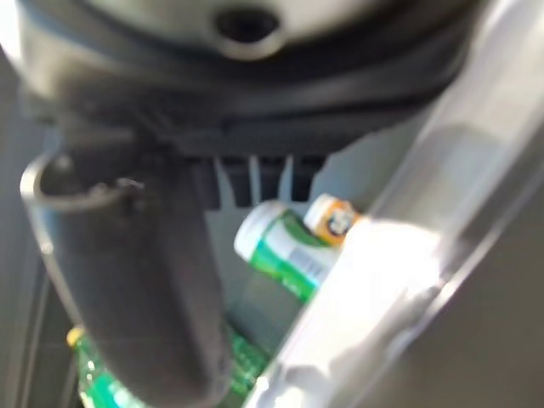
- What's the length of the vector from the spot at pixel x=164, y=226 to the spot at pixel x=471, y=70? [centimetres]
- Roughly 11.2 cm
- Find the distance between the spot at pixel x=504, y=126 and the camera. [centimetres]
- Roughly 8.1 cm
- Give me the depth of the spot at pixel x=530, y=127. [centimetres]
- Roughly 7.5 cm
- What's the distance from my viewpoint to the spot at pixel x=190, y=156? [centimetres]
- Roughly 7.2 cm
